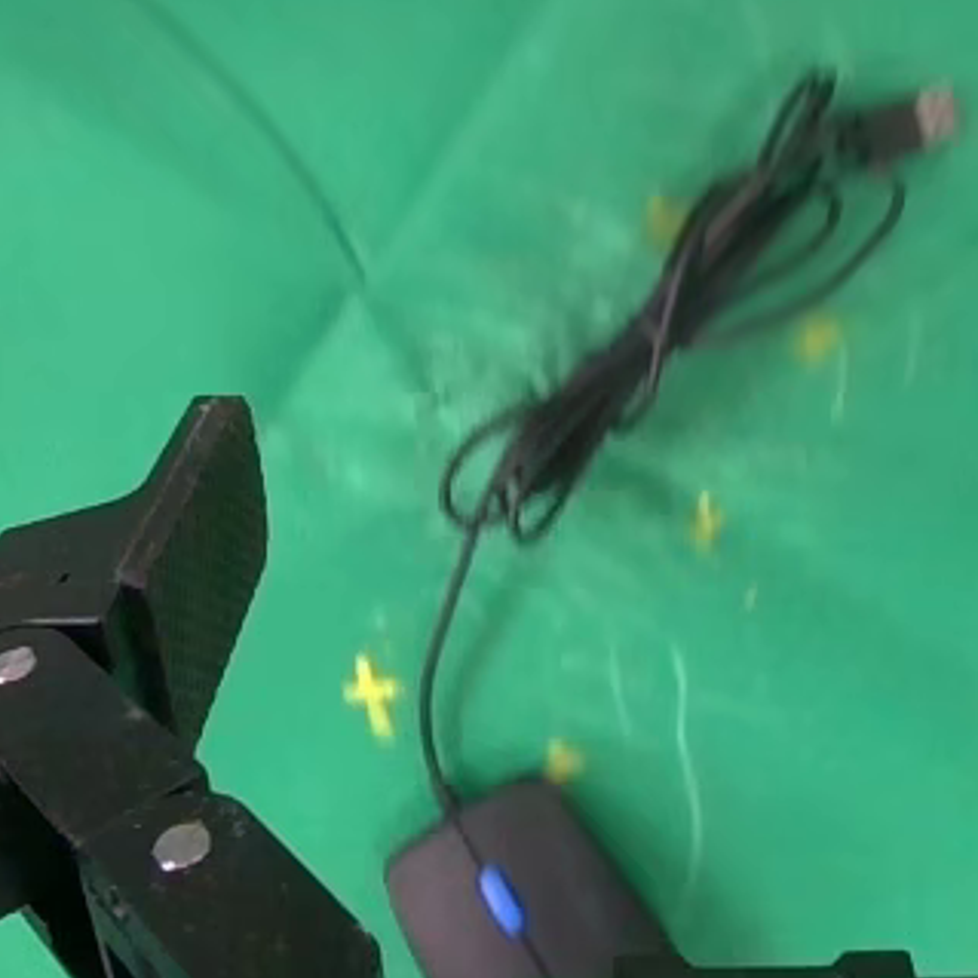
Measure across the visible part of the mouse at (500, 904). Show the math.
Physical span ≈ 5.7 cm
Edge pixels: (410, 941), (612, 860)
Span in pixels = sqrt((612 - 410)^2 + (941 - 860)^2) = 218 px
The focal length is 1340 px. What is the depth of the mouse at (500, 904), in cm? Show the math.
Distance from the camera = focal length * physical span / span in pixels = 1340 * 5.7 / 218 = 35.0 cm
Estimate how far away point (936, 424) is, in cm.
37.8
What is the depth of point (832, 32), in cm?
35.1
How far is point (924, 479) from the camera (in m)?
0.380
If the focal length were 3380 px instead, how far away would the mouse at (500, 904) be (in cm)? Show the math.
Distance from the camera = focal length * physical span / span in pixels = 3380 * 5.7 / 218 = 88.4 cm
